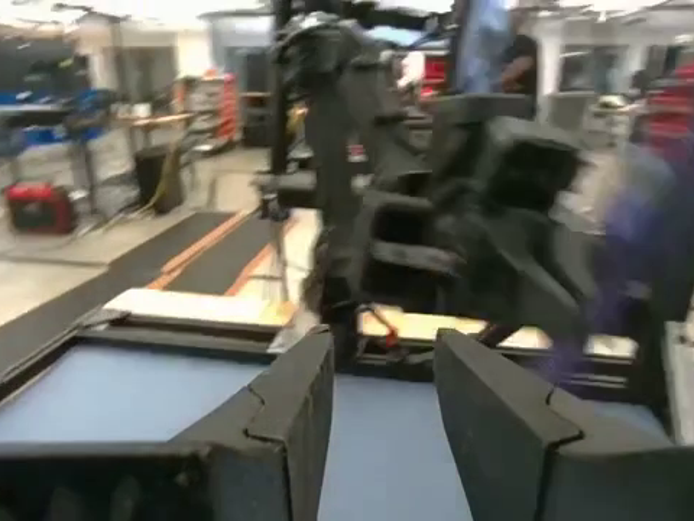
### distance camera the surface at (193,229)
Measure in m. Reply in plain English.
In camera coordinates, the surface at (193,229) has a depth of 3.71m.

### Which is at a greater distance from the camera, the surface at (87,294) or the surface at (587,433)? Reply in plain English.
Of the surface at (87,294) and the surface at (587,433), the more distant from the viewpoint is the surface at (87,294).

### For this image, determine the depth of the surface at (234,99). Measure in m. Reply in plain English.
The surface at (234,99) has a depth from the camera of 4.58m.

